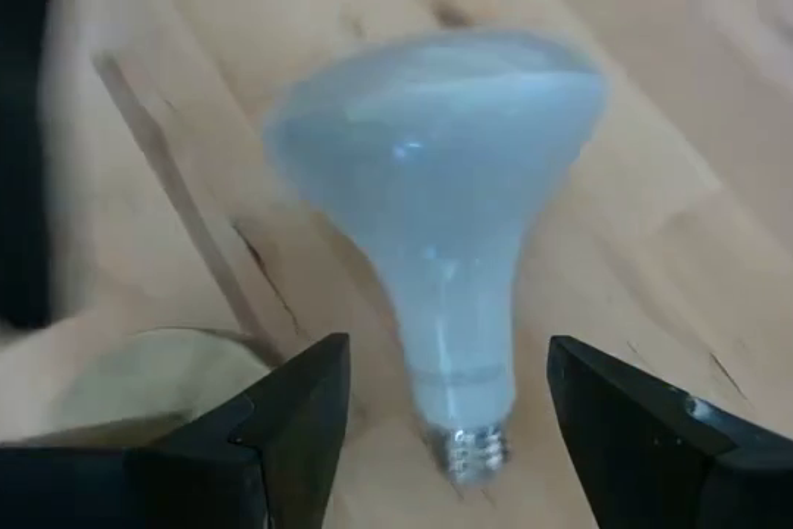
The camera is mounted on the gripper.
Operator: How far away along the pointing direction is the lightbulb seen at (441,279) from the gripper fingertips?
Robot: 24 millimeters.
